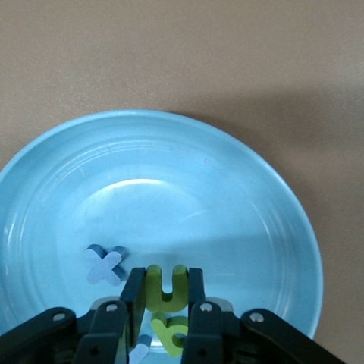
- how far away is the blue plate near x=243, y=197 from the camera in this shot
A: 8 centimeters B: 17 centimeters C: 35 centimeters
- B
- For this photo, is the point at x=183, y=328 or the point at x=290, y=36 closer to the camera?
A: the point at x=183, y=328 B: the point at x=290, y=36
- B
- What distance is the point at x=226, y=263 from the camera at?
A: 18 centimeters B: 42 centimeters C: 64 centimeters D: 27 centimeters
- A
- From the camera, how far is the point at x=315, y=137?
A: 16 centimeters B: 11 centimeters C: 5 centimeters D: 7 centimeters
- A
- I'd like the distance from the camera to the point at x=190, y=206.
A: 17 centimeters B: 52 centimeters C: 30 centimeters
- A
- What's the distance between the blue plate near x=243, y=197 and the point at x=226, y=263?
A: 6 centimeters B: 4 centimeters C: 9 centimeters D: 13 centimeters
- B
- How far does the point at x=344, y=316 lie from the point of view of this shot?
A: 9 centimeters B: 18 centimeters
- B
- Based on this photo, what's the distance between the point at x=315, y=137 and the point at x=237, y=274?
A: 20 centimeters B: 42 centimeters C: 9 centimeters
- C
